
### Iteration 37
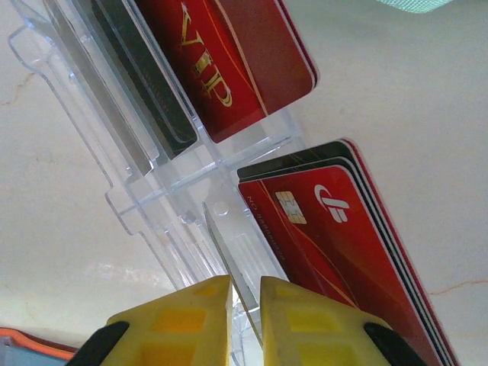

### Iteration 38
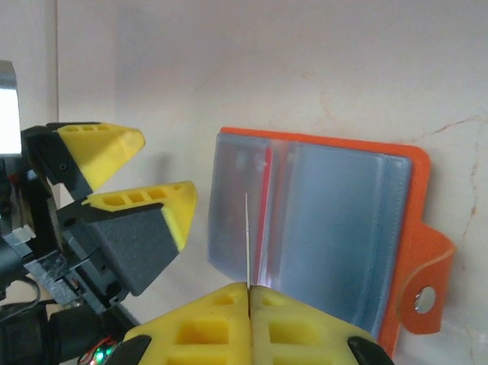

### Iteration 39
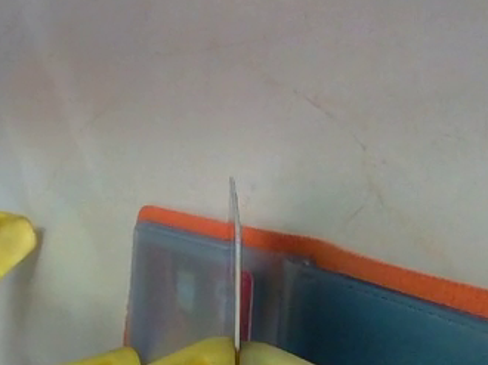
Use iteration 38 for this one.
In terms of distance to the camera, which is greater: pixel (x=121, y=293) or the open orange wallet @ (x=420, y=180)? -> Pixel (x=121, y=293), I'd say.
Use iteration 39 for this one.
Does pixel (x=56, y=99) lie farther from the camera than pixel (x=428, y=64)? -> Yes
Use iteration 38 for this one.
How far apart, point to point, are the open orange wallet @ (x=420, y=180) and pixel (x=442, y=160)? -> Looks like 0.012 metres.
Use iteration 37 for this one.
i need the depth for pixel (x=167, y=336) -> Its depth is about 0.060 metres.
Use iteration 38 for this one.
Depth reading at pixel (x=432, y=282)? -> 0.120 metres.
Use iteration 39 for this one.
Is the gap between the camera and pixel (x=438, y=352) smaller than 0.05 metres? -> No
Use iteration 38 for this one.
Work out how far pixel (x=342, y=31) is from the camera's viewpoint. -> About 0.160 metres from the camera.
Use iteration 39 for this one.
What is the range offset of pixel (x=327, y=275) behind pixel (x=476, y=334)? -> Estimated 0.027 metres.
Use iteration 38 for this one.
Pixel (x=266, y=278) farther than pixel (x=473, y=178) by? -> By about 0.077 metres.
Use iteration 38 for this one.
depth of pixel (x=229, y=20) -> It's about 0.225 metres away.
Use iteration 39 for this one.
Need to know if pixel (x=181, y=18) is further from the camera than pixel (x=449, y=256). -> Yes
